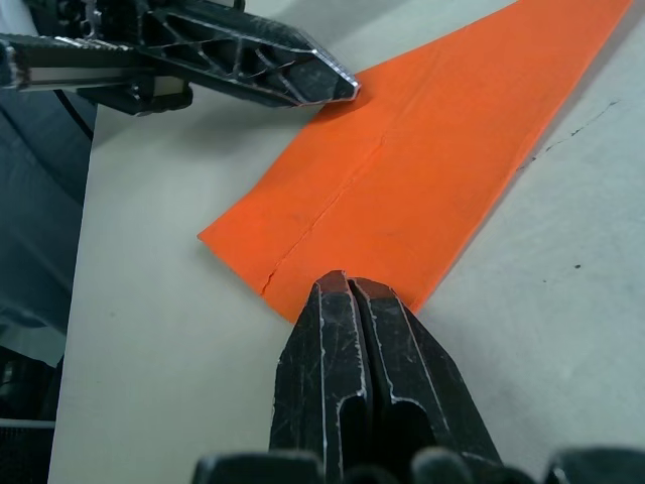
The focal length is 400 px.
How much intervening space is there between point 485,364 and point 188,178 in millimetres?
131

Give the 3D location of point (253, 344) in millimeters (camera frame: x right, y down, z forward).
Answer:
(-19, 28, 108)

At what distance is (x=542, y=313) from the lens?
0.268 ft

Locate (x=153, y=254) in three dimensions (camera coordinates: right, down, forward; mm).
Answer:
(-64, 5, 148)

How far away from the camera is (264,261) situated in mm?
121

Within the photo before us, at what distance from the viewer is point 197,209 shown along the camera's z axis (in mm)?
150

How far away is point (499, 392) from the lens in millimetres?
77

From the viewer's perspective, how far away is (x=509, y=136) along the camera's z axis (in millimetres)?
100

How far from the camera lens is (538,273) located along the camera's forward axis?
0.085 m

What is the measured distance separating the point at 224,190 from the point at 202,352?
61mm

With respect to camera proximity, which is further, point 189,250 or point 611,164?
point 189,250

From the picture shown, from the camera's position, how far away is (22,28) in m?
0.127

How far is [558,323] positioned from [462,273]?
2.2cm

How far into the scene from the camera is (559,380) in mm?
75

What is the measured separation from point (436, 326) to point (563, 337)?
0.97 inches

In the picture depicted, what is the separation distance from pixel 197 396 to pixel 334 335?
6.2 centimetres

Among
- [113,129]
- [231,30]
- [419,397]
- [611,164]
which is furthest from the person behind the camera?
[113,129]

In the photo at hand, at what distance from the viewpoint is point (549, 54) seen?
10.3cm

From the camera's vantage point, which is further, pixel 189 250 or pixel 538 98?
pixel 189 250

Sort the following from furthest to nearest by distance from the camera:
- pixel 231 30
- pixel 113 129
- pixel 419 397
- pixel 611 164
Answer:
pixel 113 129, pixel 231 30, pixel 611 164, pixel 419 397

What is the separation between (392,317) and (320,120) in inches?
3.35

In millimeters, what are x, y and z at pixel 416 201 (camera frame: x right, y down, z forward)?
(25, -10, 105)
